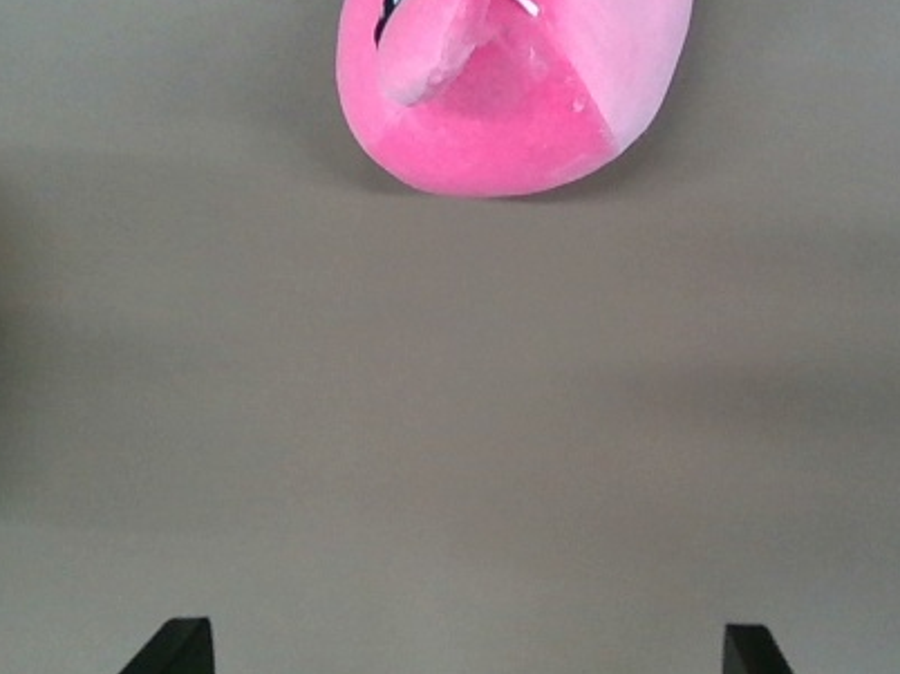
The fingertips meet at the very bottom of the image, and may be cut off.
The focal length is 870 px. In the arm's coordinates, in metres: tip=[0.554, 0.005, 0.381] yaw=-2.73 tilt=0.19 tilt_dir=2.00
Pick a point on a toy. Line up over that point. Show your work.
Toy: at (516, 12)
Going straight down, the gripper lands at: (506, 238)
Error right in the image ≈ 0.009 m
Error up in the image ≈ 0.123 m
Image right, in the arm's axes = (cos(yaw), sin(yaw)) = (cos(-2.73), sin(-2.73)) = (-0.916, -0.400)
Image up, in the arm's axes = (-sin(yaw), cos(yaw)) = (0.400, -0.916)
Move = error right · image right + error up · image up = 0.009 · (-0.916, -0.400) + 0.123 · (0.400, -0.916) = (0.041, -0.116) m
Target = tip + move = (0.554, 0.005) + (0.041, -0.116) = (0.595, -0.111) m
Distance to move = √(0.041² + (-0.116)²) = 0.123 m
Lined up before moving (within 0.02 m)? 0.123 ≥ 0.02, so no
